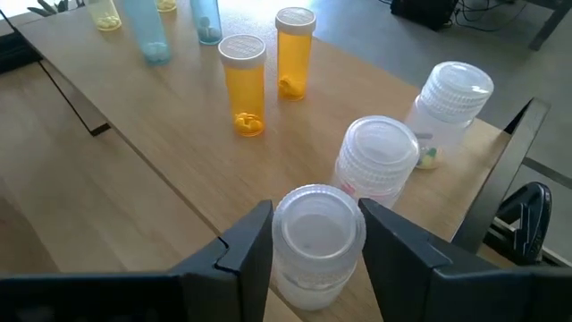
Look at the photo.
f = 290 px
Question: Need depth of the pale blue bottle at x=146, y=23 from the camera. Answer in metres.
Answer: 0.220 m.

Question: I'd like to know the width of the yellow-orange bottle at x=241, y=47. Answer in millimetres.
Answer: 21 mm.

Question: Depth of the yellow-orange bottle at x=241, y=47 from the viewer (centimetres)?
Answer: 15.8 cm.

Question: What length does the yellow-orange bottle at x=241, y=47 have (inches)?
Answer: 2.5 in.

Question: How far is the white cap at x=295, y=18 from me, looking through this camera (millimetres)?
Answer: 183 mm.

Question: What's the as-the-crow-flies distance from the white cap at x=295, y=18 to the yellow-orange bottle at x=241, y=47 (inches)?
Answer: 1.9 in.

